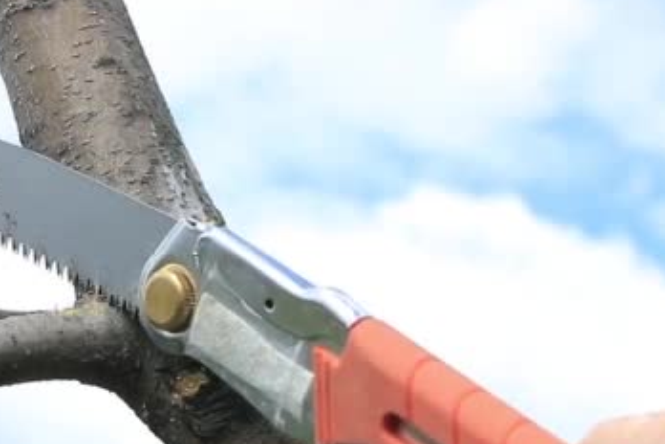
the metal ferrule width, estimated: 4.8 cm
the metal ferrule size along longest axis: 9.2 cm
